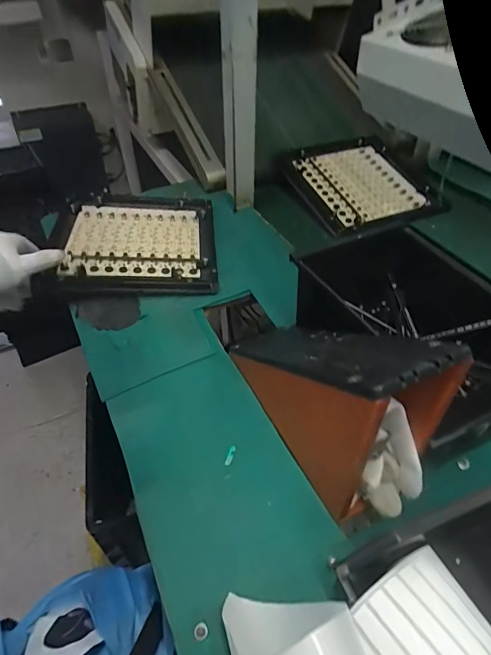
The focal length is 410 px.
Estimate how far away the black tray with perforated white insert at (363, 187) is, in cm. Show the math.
Opposite edges: (279, 159), (448, 208)
Actual span ≈ 34.2 cm
Apparent span = sqrt((448 - 279)^2 + (208 - 159)^2) = 176 px
Depth = focal length * actual span / apparent span = 410 * 34.2 / 176 = 79.7 cm
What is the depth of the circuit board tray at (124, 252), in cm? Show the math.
Opposite edges: (50, 244), (214, 242)
Actual span ≈ 26.6 cm
Apparent span = sqrt((214 - 50)^2 + (244 - 242)^2) = 164 px
Depth = focal length * actual span / apparent span = 410 * 26.6 / 164 = 66.5 cm
